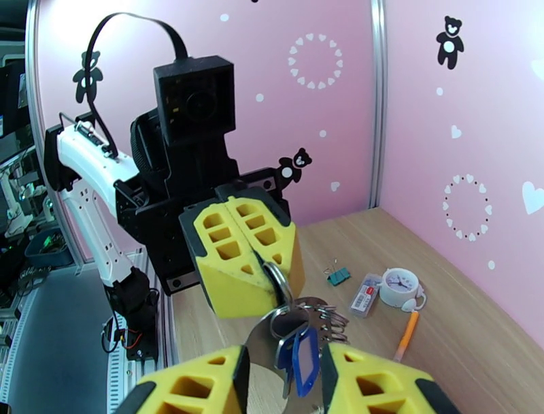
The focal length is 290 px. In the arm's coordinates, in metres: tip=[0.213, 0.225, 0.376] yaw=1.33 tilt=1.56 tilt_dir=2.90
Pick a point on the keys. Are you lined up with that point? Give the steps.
Keys: at (291, 340)
Where the gripper would land if lowered vertically: below the picture
Gap right in the picture ≈ 0.002 m
Gap up in the picture ≈ 0.019 m
Picture right, in the arm's axes = (cos(yaw), sin(yaw)) = (cos(1.33), sin(1.33)) = (0.238, 0.971)
Picture up, in the arm's axes = (-sin(yaw), cos(yaw)) = (-0.971, 0.238)
Move = gap right × picture right + gap up × picture up = 0.002 × (0.238, 0.971) + 0.019 × (-0.971, 0.238) = (-0.018, 0.006) m
Target = tip + move = (0.213, 0.225) + (-0.018, 0.006) = (0.195, 0.231) m
Length of the move = √((-0.018)² + 0.006²) = 0.019 m
Lined up (within 0.02 m)? 0.019 < 0.02, so yes
